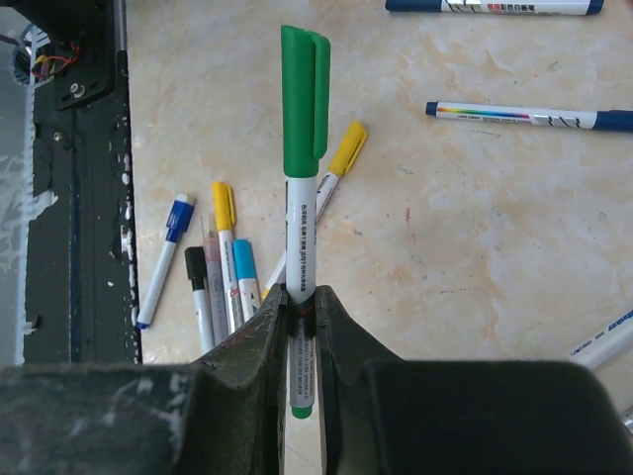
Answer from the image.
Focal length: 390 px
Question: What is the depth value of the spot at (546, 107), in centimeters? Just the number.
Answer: 24.6

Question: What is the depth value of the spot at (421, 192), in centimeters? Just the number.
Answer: 26.0

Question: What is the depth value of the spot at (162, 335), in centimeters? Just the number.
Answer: 29.9

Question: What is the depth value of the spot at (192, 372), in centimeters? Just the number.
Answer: 3.6

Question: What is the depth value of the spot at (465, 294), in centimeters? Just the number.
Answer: 23.7

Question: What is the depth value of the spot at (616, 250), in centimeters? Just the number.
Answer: 21.7

